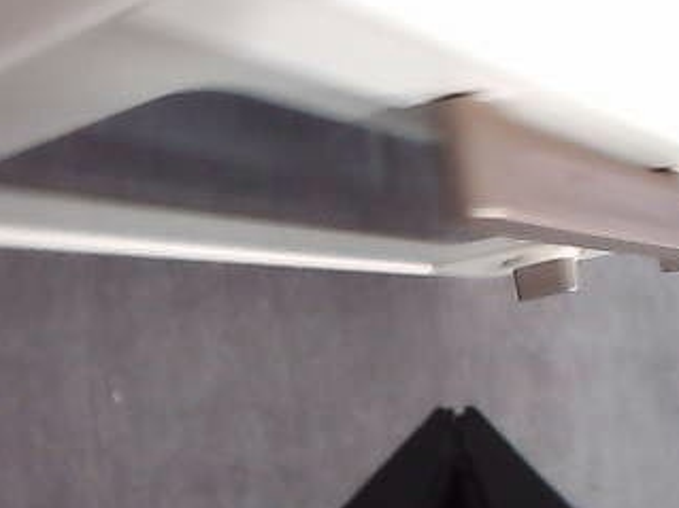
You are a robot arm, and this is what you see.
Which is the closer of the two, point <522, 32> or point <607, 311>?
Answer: Point <522, 32>.
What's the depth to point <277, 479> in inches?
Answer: ~15.8 inches.
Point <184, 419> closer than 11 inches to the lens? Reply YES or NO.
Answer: NO.
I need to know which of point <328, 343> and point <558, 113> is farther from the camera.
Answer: Point <328, 343>.
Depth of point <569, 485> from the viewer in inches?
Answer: ~23.1 inches.
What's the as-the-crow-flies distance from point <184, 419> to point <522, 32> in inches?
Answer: ~9.1 inches.
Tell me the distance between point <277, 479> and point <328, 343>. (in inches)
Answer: ~2.7 inches.
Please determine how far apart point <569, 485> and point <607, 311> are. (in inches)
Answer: ~5.9 inches.
